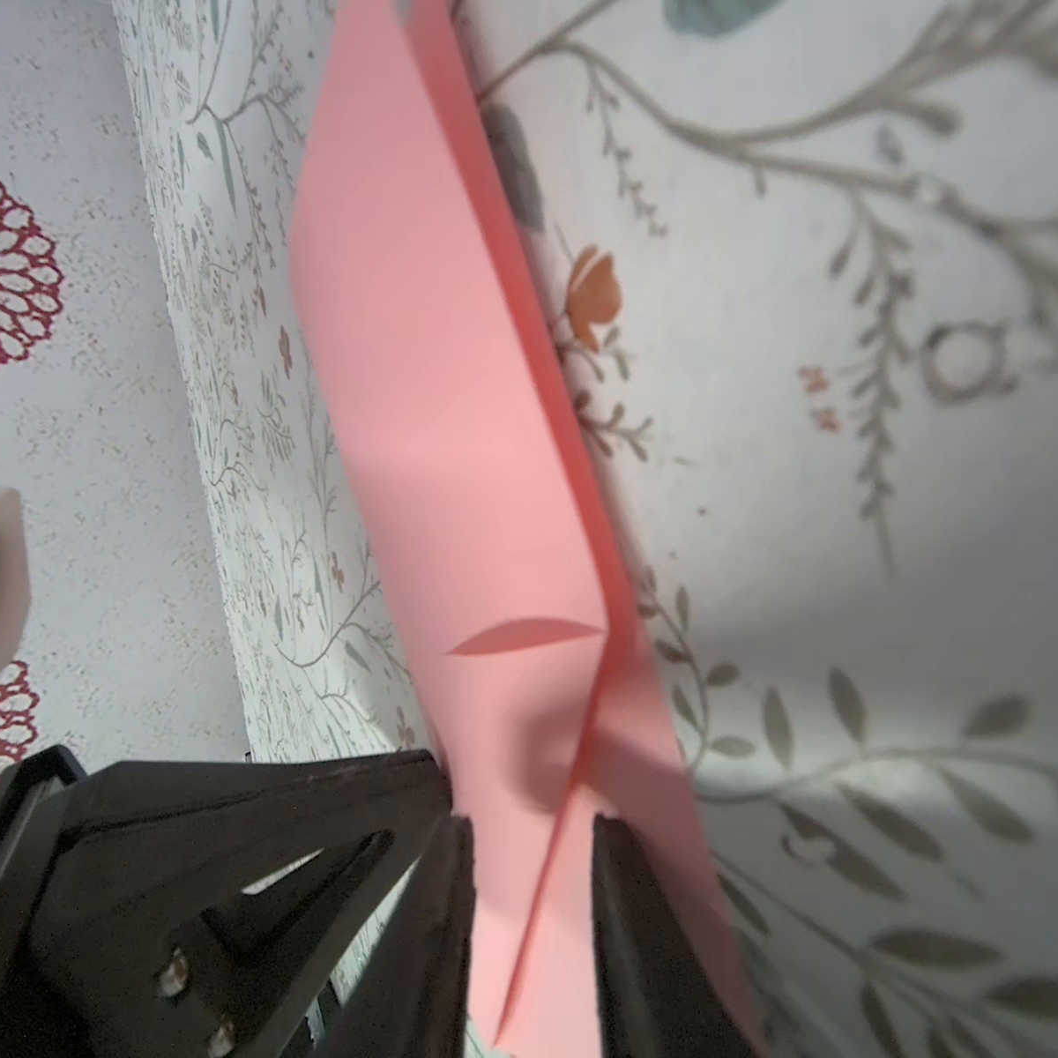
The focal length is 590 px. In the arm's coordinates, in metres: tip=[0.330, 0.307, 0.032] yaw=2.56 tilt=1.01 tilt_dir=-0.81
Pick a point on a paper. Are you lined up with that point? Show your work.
Paper: at (511, 600)
Spot straight below the gripper: (594, 815)
Error right in the picture ≈ -0.019 m
Error up in the picture ≈ 0.032 m
Picture right, in the arm's axes = (cos(yaw), sin(yaw)) = (cos(2.56), sin(2.56)) = (-0.836, 0.549)
Picture up, in the arm's axes = (-sin(yaw), cos(yaw)) = (-0.549, -0.836)
Move = error right * picture right + error up * picture up = -0.019 * (-0.836, 0.549) + 0.032 * (-0.549, -0.836) = (-0.002, -0.037) m
New position = tip + move = (0.330, 0.307) + (-0.002, -0.037) = (0.328, 0.270) m
Distance to move = sqrt((-0.002)^2 + (-0.037)^2) = 0.037 m
Lined up (within 0.02 m)? 0.037 >= 0.02, so no
